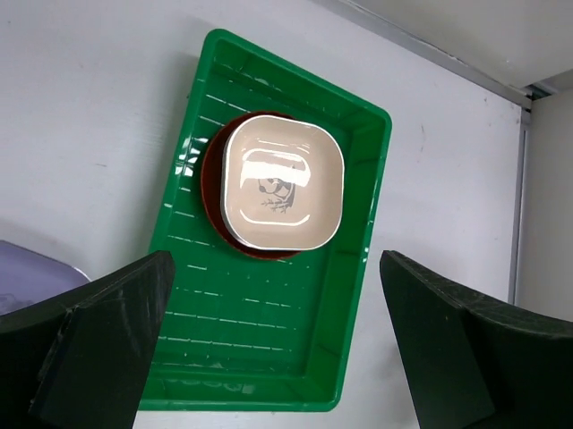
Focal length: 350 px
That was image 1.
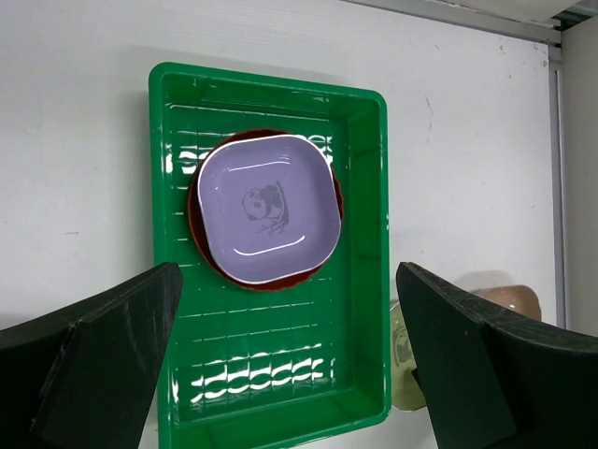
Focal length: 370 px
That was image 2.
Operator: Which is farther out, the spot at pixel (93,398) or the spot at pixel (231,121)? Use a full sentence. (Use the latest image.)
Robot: Between the spot at pixel (231,121) and the spot at pixel (93,398), the one that lies farther from the camera is the spot at pixel (231,121).
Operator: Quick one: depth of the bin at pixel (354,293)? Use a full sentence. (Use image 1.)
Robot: In camera coordinates, the bin at pixel (354,293) has a depth of 41.8 cm.
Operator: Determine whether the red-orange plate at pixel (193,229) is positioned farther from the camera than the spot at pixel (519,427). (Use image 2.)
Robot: yes
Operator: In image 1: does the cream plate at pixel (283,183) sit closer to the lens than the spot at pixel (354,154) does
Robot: yes
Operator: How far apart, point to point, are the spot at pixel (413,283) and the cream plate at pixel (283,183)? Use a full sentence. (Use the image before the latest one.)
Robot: The straight-line distance between the spot at pixel (413,283) and the cream plate at pixel (283,183) is 30.7 cm.
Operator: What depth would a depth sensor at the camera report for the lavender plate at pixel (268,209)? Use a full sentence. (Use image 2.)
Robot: The estimated depth of the lavender plate at pixel (268,209) from the camera is 39.5 cm.
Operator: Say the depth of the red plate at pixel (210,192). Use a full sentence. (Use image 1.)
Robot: The depth at the red plate at pixel (210,192) is 38.2 cm.
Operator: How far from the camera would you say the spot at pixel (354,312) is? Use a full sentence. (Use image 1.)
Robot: Along the camera's viewing axis, the spot at pixel (354,312) is 41.8 cm out.
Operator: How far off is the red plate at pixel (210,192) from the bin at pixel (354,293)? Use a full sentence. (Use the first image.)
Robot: distance from the bin at pixel (354,293) to the red plate at pixel (210,192) is roughly 20.5 cm
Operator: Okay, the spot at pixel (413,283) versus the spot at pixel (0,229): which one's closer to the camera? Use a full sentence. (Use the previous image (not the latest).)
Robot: Of the spot at pixel (413,283) and the spot at pixel (0,229), the shallower in depth is the spot at pixel (413,283).
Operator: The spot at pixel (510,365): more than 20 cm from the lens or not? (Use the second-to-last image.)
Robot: no
